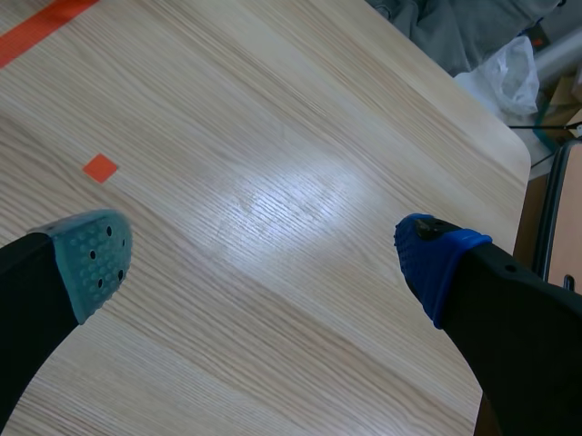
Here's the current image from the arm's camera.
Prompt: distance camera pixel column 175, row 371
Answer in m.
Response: 0.269

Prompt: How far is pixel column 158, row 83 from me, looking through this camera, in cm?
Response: 32.8

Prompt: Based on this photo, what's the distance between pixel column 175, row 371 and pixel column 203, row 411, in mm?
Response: 37

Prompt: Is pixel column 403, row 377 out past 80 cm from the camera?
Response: no

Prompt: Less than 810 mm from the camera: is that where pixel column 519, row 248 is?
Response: yes

